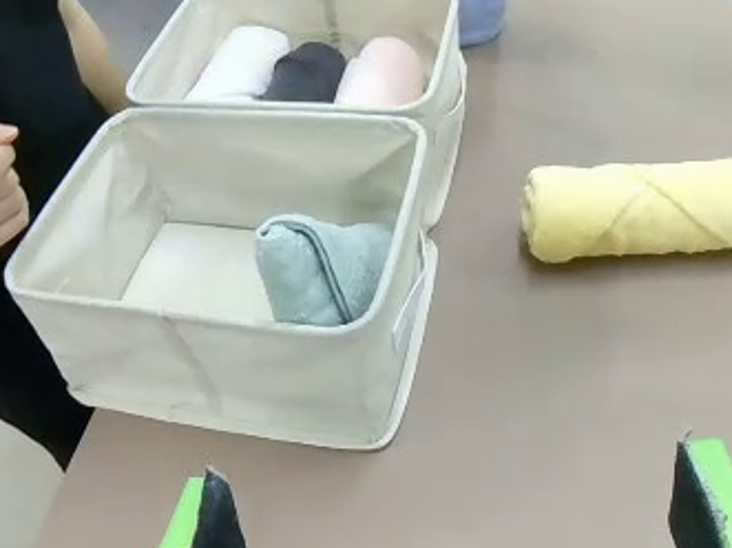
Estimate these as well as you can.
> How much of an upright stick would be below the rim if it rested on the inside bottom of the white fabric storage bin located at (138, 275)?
Approx. 13.5 cm.
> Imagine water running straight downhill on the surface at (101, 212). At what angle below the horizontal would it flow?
Approx. 84 deg.
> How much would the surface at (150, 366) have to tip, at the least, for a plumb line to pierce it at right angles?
Approx. 90 deg.
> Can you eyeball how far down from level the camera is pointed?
Approx. 48 deg.
